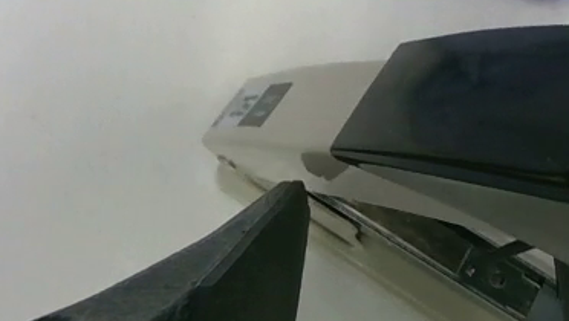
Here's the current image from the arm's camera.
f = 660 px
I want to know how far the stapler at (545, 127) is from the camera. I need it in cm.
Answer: 7.6
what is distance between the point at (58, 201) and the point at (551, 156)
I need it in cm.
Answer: 17.3
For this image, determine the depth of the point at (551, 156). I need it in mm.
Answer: 72
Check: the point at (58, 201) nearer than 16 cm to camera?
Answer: no
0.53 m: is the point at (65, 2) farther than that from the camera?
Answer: no
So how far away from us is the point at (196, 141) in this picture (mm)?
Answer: 218
